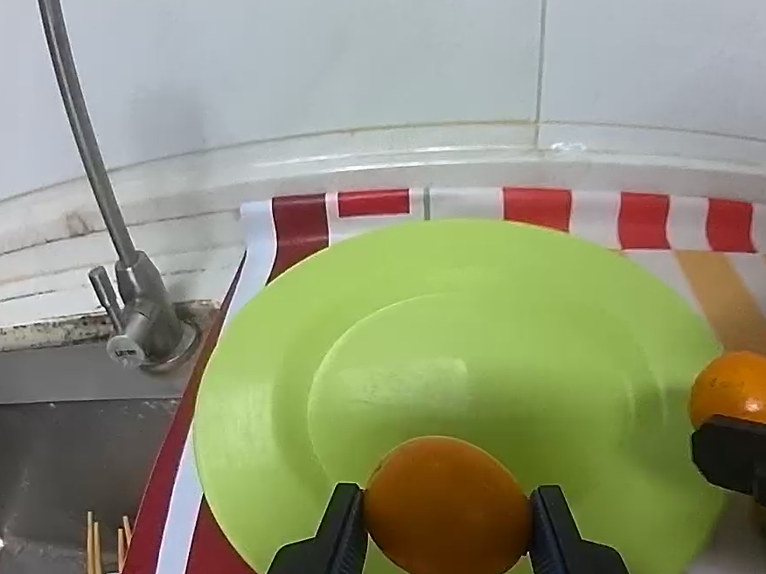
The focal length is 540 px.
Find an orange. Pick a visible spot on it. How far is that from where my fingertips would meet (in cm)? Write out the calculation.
Where the fingertips would meet: pixel (445, 503), depth: about 13.1 cm
Orange: pixel (445, 512), depth: about 10.4 cm
Forward = object depth - fingertip depth = 10.4 - 13.1 = -2.7 cm
Right of the fingertips: about 0.0 cm
Down from the fingertips: about -0.5 cm
Distance = sqrt(forward^2 + right^2 + down^2) = sqrt((-2.7)^2 + 0.0^2 + (-0.5)^2) = 2.7 cm
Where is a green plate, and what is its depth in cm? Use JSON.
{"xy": [528, 342], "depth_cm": 24.1}
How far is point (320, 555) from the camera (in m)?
0.091
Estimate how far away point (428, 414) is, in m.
0.215
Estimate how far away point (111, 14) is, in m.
0.214
